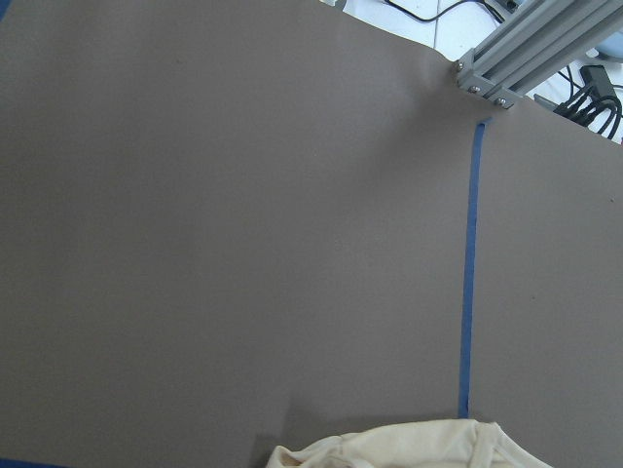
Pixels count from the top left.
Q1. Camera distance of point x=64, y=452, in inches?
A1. 9.9 in

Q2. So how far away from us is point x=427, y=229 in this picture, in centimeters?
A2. 38.8 cm

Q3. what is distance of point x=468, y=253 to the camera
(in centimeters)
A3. 39.7 cm

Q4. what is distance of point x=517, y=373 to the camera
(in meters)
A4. 0.377 m

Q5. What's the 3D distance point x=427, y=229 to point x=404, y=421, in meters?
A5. 0.156 m

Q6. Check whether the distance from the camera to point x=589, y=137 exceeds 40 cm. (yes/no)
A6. yes

